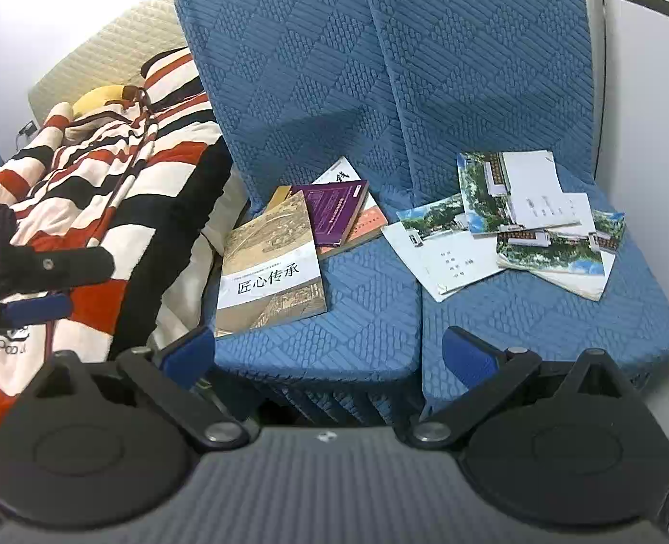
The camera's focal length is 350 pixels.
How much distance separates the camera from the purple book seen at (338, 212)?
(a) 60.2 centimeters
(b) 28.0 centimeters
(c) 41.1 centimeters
(a) 60.2 centimeters
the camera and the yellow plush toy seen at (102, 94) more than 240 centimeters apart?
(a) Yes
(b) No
(b) No
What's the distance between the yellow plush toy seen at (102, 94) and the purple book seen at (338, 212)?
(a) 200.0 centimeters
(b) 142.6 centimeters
(b) 142.6 centimeters
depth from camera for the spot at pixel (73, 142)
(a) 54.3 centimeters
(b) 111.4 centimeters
(b) 111.4 centimeters
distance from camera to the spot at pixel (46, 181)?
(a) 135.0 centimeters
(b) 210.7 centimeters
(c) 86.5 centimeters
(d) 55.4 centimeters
(c) 86.5 centimeters
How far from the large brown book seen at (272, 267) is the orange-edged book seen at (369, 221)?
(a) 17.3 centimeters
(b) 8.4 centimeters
(a) 17.3 centimeters
